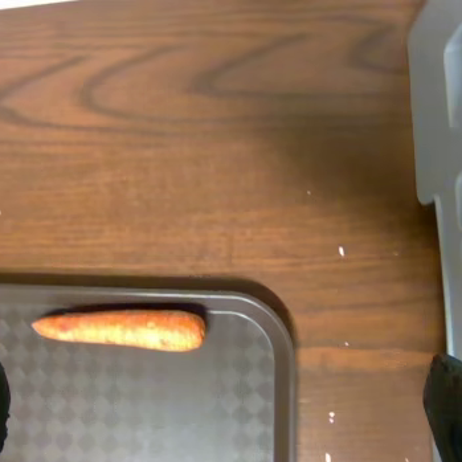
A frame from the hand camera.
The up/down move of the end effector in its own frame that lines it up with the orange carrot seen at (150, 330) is 4.6 inches down.
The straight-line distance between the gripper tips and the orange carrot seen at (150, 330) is 8.6 inches.
